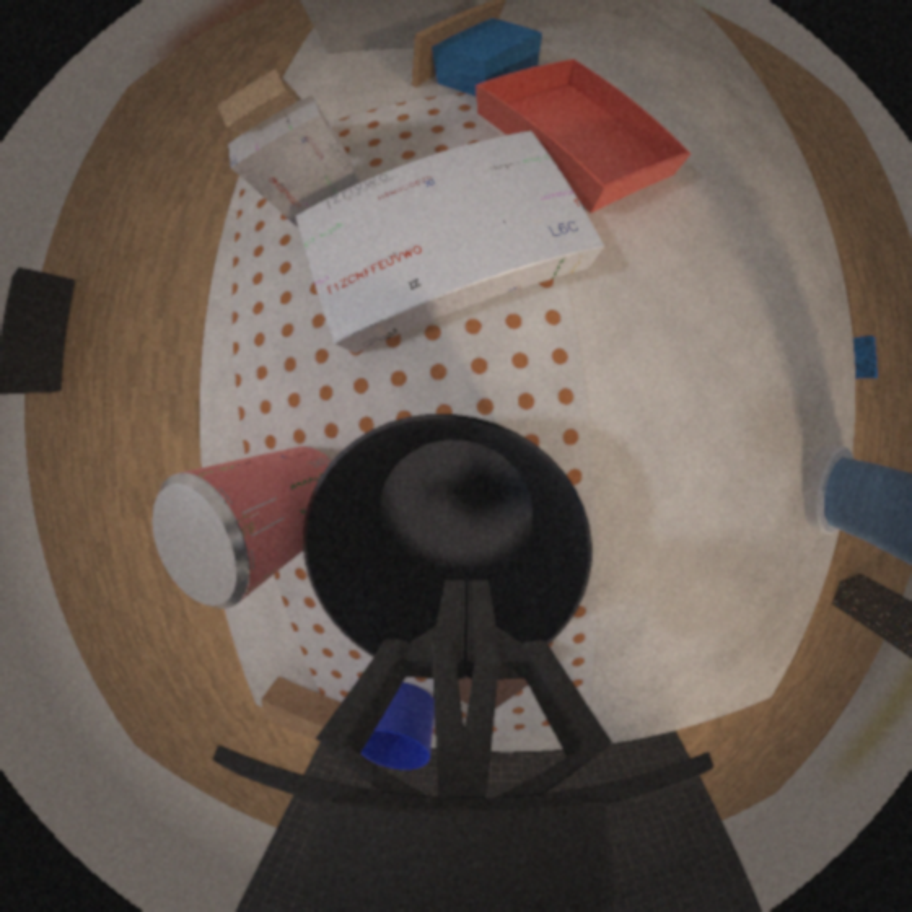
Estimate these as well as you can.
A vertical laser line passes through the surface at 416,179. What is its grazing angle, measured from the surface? 90 degrees.
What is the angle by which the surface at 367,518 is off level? 70 degrees.
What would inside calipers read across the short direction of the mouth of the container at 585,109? 10.4cm.
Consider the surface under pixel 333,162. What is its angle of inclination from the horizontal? 90 degrees.
